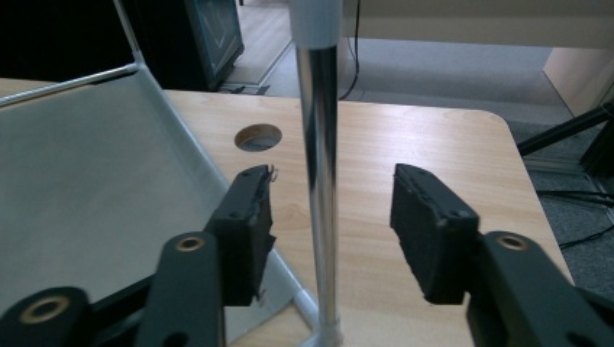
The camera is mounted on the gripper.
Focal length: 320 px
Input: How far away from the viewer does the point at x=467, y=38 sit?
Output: around 1283 millimetres
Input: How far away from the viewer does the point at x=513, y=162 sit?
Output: around 278 millimetres
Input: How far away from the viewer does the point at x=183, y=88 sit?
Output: around 1527 millimetres
